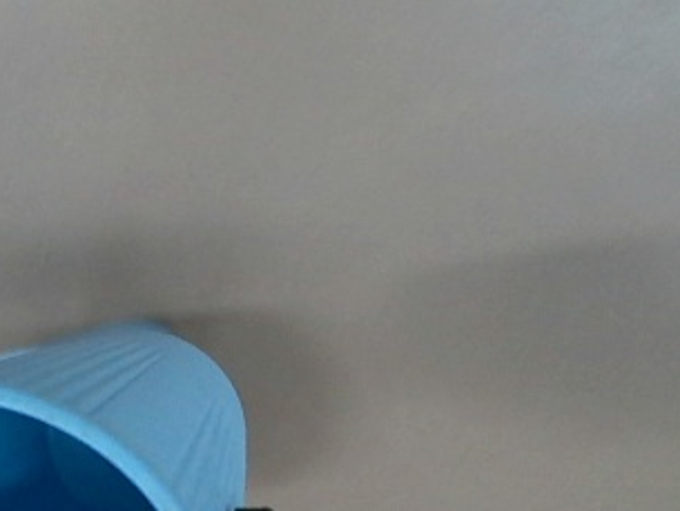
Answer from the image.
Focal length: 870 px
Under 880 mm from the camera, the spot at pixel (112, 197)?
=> yes
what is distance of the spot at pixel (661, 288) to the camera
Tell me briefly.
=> Depth: 376 mm.
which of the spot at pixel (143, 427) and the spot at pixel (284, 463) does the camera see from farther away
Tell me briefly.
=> My answer is the spot at pixel (284, 463).
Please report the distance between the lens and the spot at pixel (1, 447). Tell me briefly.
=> The spot at pixel (1, 447) sits about 205 mm away.
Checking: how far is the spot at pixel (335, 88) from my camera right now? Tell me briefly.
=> 373 mm, roughly.
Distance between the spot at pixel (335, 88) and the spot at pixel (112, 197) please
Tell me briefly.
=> ~111 mm
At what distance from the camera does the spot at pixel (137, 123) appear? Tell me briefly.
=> Roughly 378 mm.
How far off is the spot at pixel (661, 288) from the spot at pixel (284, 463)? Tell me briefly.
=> Close to 185 mm.
